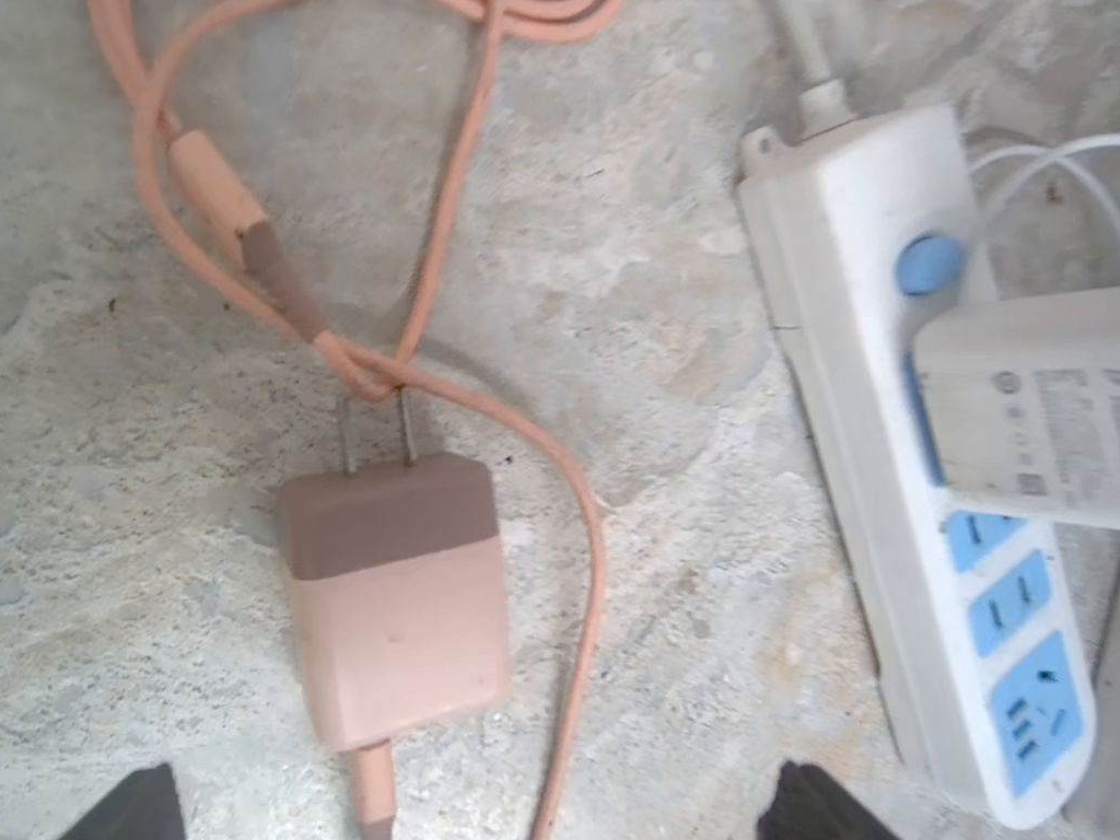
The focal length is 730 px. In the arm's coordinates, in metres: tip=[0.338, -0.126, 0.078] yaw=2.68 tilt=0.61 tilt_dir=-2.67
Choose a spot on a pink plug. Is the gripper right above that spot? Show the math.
Pink plug: pixel (394, 594)
Spot straight below the gripper: (373, 674)
Gap right in the picture ≈ 0.003 m
Gap up in the picture ≈ 0.014 m
Picture right, in the arm's axes = (cos(yaw), sin(yaw)) = (cos(2.68), sin(2.68)) = (-0.895, 0.445)
Picture up, in the arm's axes = (-sin(yaw), cos(yaw)) = (-0.445, -0.895)
Move = gap right · picture right + gap up · picture up = 0.003 · (-0.895, 0.445) + 0.014 · (-0.445, -0.895) = (-0.009, -0.011) m
Goal = tip + move = (0.338, -0.126) + (-0.009, -0.011) = (0.329, -0.137) m
Distance to move = √((-0.009)² + (-0.011)²) = 0.014 m
Lined up (within 0.02 m)? 0.014 < 0.02, so yes
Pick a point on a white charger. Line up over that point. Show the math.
White charger: pixel (1110, 413)
Spot straight below the gripper: (373, 674)
Gap right in the picture ≈ 0.136 m
Gap up in the picture ≈ 0.045 m
Picture right, in the arm's axes = (cos(yaw), sin(yaw)) = (cos(2.68), sin(2.68)) = (-0.895, 0.445)
Picture up, in the arm's axes = (-sin(yaw), cos(yaw)) = (-0.445, -0.895)
Move = gap right · picture right + gap up · picture up = 0.136 · (-0.895, 0.445) + 0.045 · (-0.445, -0.895) = (-0.142, 0.020) m
Goal = tip + move = (0.338, -0.126) + (-0.142, 0.020) = (0.196, -0.106) m
Distance to move = √((-0.142)² + 0.020²) = 0.143 m
Lined up already (within 0.02 m)? 0.143 ≥ 0.02, so no
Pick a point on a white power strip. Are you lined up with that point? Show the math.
White power strip: pixel (941, 594)
Spot straight below the gripper: (373, 674)
Gap right in the picture ≈ 0.151 m
Gap up in the picture ≈ -0.001 m
Picture right, in the arm's axes = (cos(yaw), sin(yaw)) = (cos(2.68), sin(2.68)) = (-0.895, 0.445)
Picture up, in the arm's axes = (-sin(yaw), cos(yaw)) = (-0.445, -0.895)
Move = gap right · picture right + gap up · picture up = 0.151 · (-0.895, 0.445) + (-0.001) · (-0.445, -0.895) = (-0.135, 0.068) m
Goal = tip + move = (0.338, -0.126) + (-0.135, 0.068) = (0.203, -0.058) m
Distance to move = √((-0.135)² + 0.068²) = 0.151 m
Lined up (within 0.02 m)? 0.151 ≥ 0.02, so no
